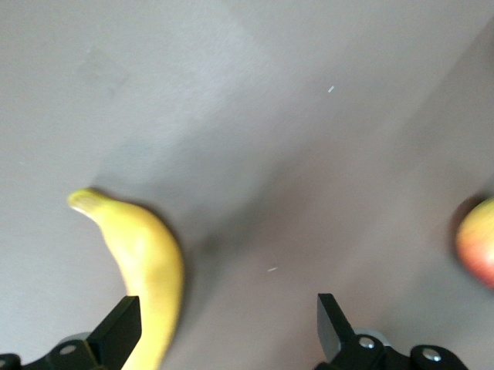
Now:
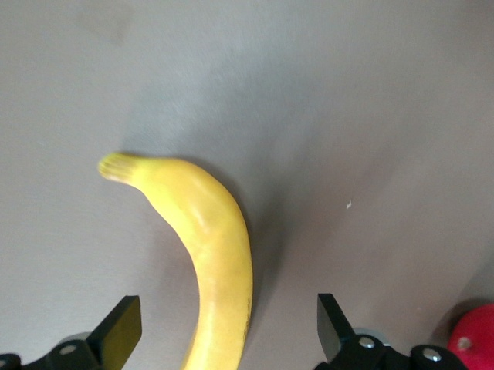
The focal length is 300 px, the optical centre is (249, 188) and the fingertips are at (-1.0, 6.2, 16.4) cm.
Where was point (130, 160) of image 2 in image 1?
[95, 199]
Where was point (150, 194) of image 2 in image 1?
[104, 230]
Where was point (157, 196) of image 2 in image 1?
[110, 236]
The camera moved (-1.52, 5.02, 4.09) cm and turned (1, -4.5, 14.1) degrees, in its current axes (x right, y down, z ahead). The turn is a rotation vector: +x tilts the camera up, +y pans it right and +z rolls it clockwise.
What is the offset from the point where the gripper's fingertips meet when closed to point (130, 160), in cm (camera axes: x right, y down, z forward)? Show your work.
Same point in image 1: (95, 199)
Lens distortion: small
Corrected for the turn = (95, 199) rotated by (-1, 4.5, -14.1) degrees = (131, 237)
Parallax in y = 237 - 160 = 77 px
Pixels from centre = 237 - 188 = 49 px
Depth = (focal length · move down - pixels from centre · move ahead) / parallax = (300 · 5.02 - 49 · 4.09) / 77 = (1506 - 200.41) / 77 = 1305.59 / 77 = 17.0 cm
Right of the camera = (x - centre x) · depth / focal length = (130 - 249) · 17.0 / 300 = -6.7 cm
Down from the camera = (y - centre y) · depth / focal length = (160 - 188) · 17.0 / 300 = -1.6 cm
Offset = (right, down, depth) - fingertips = (-6.7, -1.6, 17.0) - (-1.0, 6.2, 16.4) = (-5.7, -7.8, 0.6) cm
If I closed now, would that point be between the fingertips? no
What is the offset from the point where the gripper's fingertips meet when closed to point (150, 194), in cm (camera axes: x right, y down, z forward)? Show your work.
Same point in image 1: (104, 230)
Lens distortion: small
Corrected for the turn = (104, 230) rotated by (-1, 4.5, -14.1) degrees = (146, 264)
Parallax in y = 264 - 194 = 70 px
Pixels from centre = 264 - 188 = 76 px
Depth = (focal length · move down - pixels from centre · move ahead) / parallax = (300 · 5.02 - 76 · 4.09) / 70 = (1506 - 310.84) / 70 = 1195.16 / 70 = 17.1 cm
Right of the camera = (x - centre x) · depth / focal length = (150 - 249) · 17.1 / 300 = -5.6 cm
Down from the camera = (y - centre y) · depth / focal length = (194 - 188) · 17.1 / 300 = 0.3 cm
Offset = (right, down, depth) - fingertips = (-5.6, 0.3, 17.1) - (-1.0, 6.2, 16.4) = (-4.6, -5.9, 0.7) cm
If I closed now, would that point be between the fingertips? no
